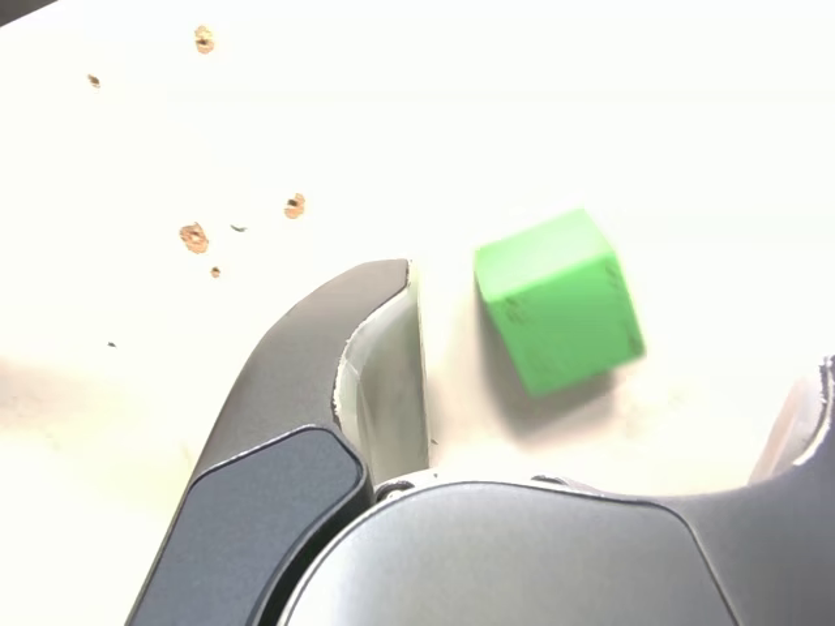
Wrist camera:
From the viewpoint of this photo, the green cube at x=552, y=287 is 0.15 m away.
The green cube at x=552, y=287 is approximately 0.04 m in width.
